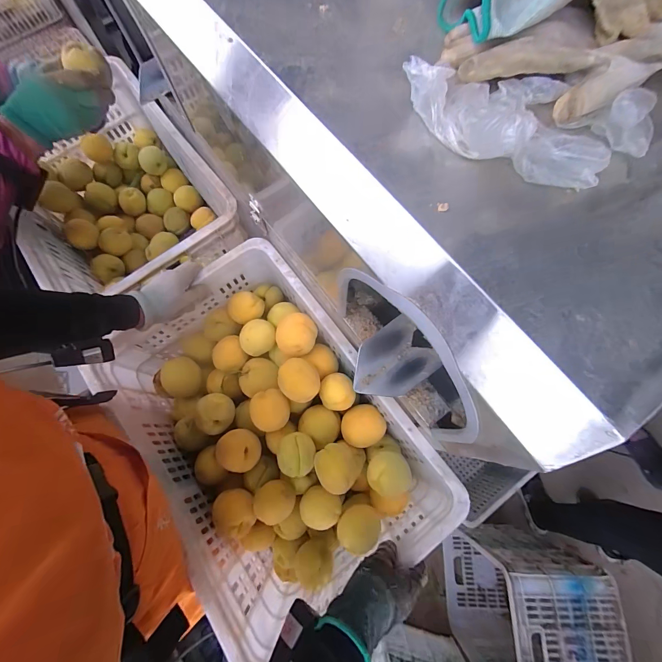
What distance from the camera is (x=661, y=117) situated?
0.873 feet

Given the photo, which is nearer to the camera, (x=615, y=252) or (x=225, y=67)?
(x=615, y=252)

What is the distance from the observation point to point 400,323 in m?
0.43

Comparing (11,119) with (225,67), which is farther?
(11,119)

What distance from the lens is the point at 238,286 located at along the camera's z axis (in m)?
0.65

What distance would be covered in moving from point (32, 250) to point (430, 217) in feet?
2.29

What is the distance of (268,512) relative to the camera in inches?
21.23

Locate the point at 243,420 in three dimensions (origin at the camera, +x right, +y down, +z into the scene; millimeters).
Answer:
(-160, 161, 594)

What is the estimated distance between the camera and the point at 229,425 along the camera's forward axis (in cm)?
59.6

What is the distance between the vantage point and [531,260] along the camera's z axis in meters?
0.23

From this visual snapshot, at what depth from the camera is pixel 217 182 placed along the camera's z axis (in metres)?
0.60

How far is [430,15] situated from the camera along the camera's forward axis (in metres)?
0.30

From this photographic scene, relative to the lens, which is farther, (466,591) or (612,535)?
(466,591)

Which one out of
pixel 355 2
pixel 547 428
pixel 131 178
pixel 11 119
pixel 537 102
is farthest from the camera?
pixel 131 178

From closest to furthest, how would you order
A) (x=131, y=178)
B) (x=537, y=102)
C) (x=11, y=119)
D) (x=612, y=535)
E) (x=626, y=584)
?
(x=537, y=102)
(x=11, y=119)
(x=131, y=178)
(x=612, y=535)
(x=626, y=584)

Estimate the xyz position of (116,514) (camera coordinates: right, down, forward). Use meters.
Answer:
(-0.217, 0.184, 0.331)

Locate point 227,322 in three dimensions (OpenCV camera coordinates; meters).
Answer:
(-0.199, -0.017, 0.630)

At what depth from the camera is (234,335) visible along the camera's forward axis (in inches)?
24.55

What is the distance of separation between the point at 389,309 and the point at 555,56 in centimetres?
30.0

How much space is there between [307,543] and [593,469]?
5.365ft

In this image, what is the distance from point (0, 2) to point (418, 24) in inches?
58.43

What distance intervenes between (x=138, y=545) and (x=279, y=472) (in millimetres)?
260

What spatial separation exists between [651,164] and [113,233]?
89.0cm
